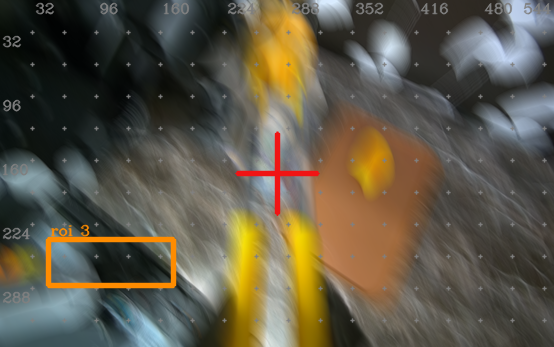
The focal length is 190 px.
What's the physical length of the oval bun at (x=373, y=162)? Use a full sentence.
The overall length of the oval bun at (x=373, y=162) works out to 4.8 in.
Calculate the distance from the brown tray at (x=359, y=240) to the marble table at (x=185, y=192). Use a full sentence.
A straight line from the brown tray at (x=359, y=240) to the marble table at (x=185, y=192) would be 17.0 in long.
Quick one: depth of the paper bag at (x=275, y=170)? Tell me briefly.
The depth of the paper bag at (x=275, y=170) is 12.7 in.
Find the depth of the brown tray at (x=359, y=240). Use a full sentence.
From the lens, the brown tray at (x=359, y=240) is about 17.4 in away.
